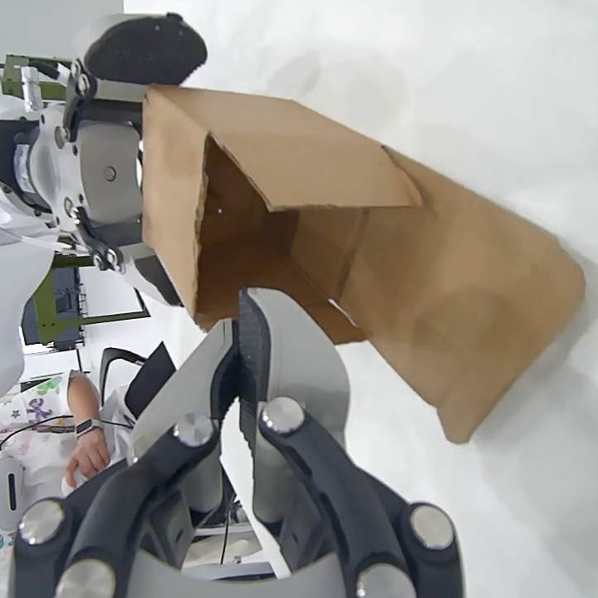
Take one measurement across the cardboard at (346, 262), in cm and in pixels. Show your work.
True span ≈ 16.9 cm
Edge pixels: (144, 164), (537, 355)
Span in pixels = √((537 − 144)² + (355 − 164)²) = 437 px
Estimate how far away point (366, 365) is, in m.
0.200
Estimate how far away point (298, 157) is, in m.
0.138
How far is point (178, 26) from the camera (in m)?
0.168
